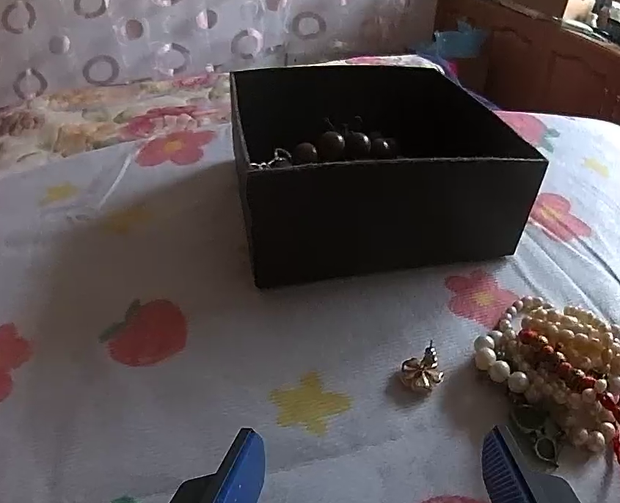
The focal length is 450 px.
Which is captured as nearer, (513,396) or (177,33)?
(513,396)

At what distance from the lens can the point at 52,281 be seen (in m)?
0.197

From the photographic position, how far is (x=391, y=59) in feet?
4.331

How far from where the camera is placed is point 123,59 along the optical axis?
5.657ft

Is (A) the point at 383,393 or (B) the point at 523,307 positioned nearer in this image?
(A) the point at 383,393

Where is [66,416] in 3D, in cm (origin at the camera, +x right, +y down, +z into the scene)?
(-9.2, 5.6, 14.1)

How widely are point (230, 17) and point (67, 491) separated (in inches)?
79.32

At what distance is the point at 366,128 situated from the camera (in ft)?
0.895

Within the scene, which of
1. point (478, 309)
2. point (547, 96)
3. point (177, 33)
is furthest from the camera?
point (177, 33)

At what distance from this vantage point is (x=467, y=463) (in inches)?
5.06

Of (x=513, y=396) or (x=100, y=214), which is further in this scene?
(x=100, y=214)

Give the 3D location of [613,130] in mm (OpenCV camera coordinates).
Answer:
(306, -140, 382)

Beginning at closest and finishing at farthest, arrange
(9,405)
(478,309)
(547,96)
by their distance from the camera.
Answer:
(9,405) < (478,309) < (547,96)

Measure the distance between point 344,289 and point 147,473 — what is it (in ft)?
0.357

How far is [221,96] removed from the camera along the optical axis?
1127 millimetres

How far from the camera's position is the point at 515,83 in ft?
5.330

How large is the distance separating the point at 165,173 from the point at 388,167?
0.162 m

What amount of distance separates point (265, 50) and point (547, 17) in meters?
1.206

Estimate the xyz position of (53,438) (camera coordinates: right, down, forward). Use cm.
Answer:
(-9.5, 6.2, 13.4)

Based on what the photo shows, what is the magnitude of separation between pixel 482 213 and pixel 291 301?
0.295 ft

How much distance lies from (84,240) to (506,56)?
6.154ft

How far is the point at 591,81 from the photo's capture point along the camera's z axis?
127.1 cm

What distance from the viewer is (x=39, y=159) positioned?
2.801 feet
